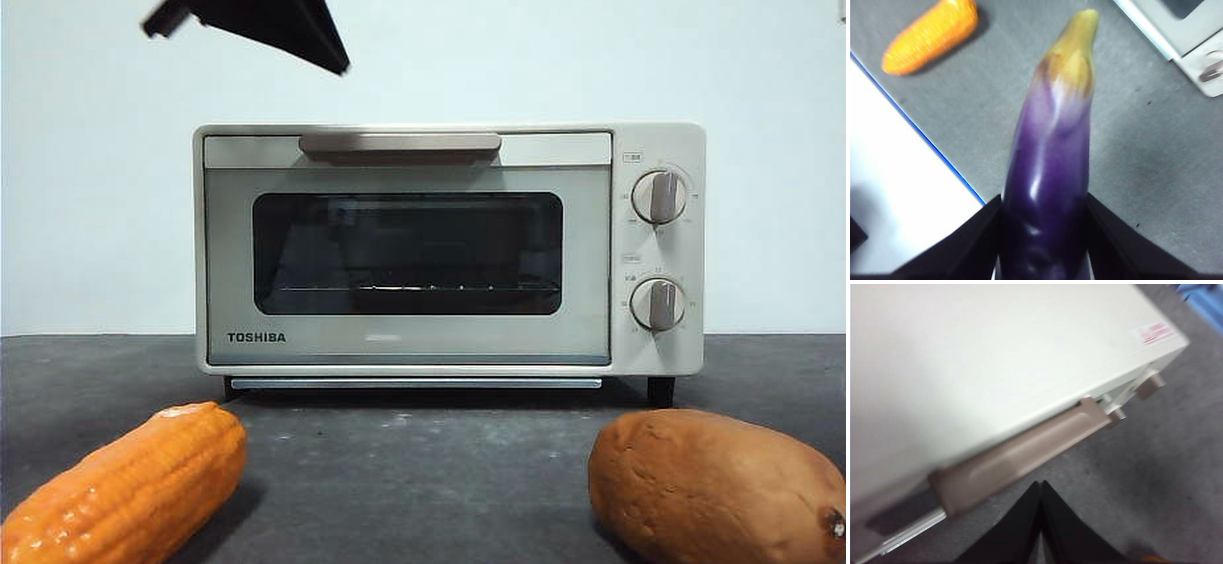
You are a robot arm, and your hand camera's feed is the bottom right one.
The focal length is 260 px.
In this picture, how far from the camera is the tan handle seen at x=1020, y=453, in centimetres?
17.1 centimetres.
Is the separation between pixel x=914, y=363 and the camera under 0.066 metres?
No.
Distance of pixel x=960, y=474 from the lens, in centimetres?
15.3 centimetres.
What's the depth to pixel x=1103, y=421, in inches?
8.0 inches.
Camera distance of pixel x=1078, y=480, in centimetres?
39.3 centimetres.
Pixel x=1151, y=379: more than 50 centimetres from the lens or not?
No.
